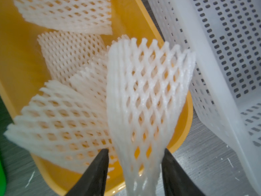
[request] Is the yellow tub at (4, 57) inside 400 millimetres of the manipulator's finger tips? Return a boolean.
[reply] True
